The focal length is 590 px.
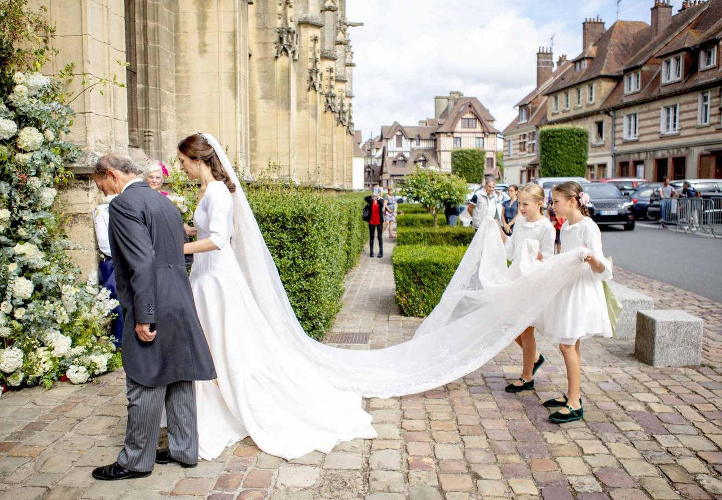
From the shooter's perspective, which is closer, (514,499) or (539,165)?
(514,499)

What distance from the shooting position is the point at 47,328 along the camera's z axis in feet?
18.1

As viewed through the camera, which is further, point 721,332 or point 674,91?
point 674,91

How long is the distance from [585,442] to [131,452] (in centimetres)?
317

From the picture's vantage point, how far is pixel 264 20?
567 inches

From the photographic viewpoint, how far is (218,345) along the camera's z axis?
4.26m

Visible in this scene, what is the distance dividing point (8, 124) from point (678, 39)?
4377cm

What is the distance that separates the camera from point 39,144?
5.34 meters

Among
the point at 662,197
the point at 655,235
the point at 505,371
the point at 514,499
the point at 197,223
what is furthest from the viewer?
the point at 662,197

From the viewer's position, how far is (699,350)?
6199mm

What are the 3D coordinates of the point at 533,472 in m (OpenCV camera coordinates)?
(1.13, 1.46, 3.85)

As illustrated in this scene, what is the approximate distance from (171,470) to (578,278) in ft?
11.1

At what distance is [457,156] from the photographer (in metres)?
67.0

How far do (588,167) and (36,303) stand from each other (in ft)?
167

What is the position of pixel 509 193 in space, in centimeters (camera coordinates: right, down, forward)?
(322, -122, 1272)

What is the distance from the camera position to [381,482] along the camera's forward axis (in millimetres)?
3715

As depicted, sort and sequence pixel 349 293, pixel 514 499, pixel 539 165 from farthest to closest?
pixel 539 165, pixel 349 293, pixel 514 499

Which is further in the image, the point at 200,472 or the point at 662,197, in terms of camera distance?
the point at 662,197

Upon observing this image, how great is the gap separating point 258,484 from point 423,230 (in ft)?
31.9

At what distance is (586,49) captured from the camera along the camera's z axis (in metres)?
52.5

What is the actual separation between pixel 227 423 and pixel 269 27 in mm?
12225

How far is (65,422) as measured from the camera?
464cm

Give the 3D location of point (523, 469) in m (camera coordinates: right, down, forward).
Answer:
(1.08, 1.45, 3.89)
